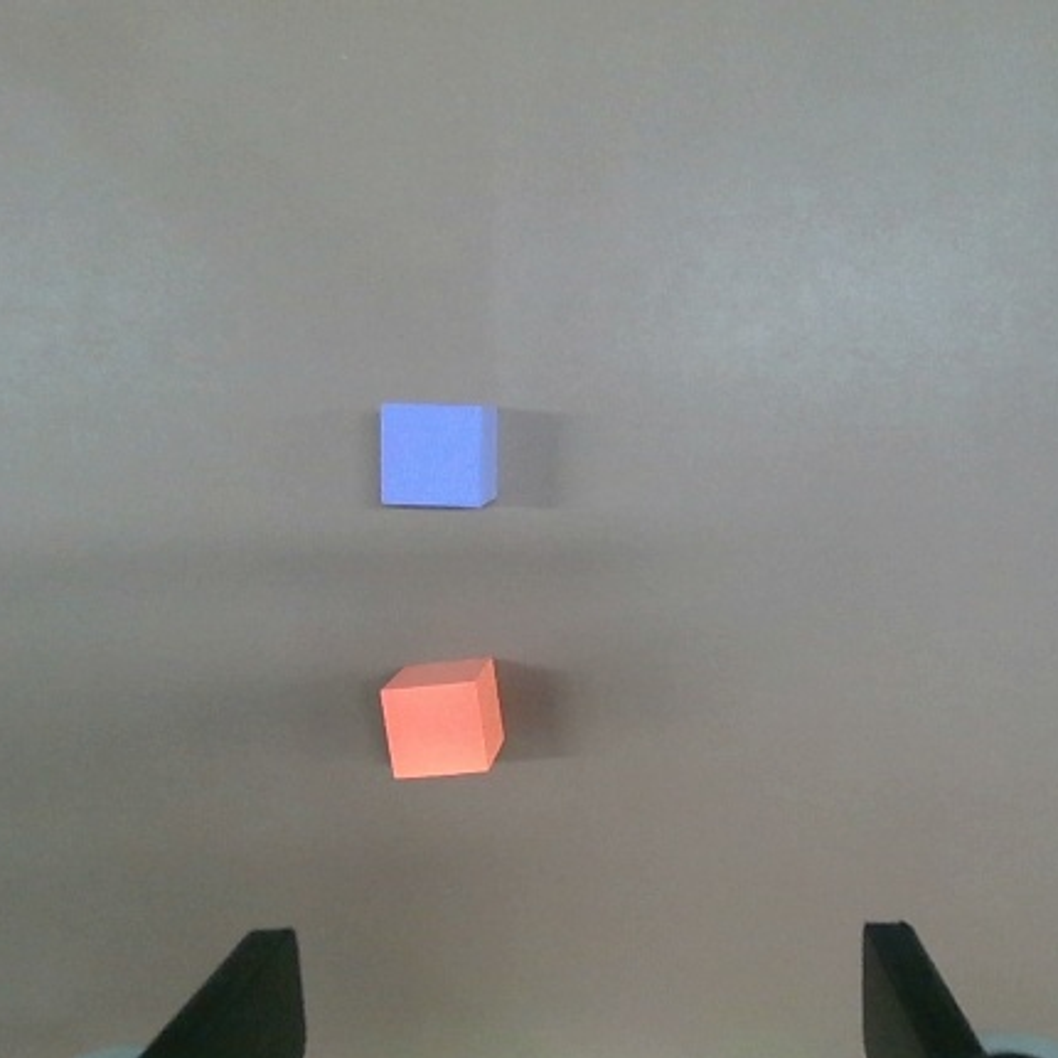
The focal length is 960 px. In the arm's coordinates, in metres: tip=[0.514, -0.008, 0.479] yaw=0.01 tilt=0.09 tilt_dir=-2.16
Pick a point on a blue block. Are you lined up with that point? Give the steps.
Blue block: pixel (439, 449)
Spot straight below the gripper: (658, 548)
Error right in the image ≈ -0.128 m
Error up in the image ≈ 0.069 m
Image right, in the arm's axes = (cos(yaw), sin(yaw)) = (cos(0.01), sin(0.01)) = (1.000, 0.010)
Image up, in the arm's axes = (-sin(yaw), cos(yaw)) = (-0.010, 1.000)
Move = error right × image right + error up × image up = -0.128 × (1.000, 0.010) + 0.069 × (-0.010, 1.000) = (-0.129, 0.068) m
Target = tip + move = (0.514, -0.008) + (-0.129, 0.068) = (0.385, 0.060) m
Distance to move = √((-0.129)² + 0.068²) = 0.146 m
Lined up (within 0.02 m)? 0.146 ≥ 0.02, so no
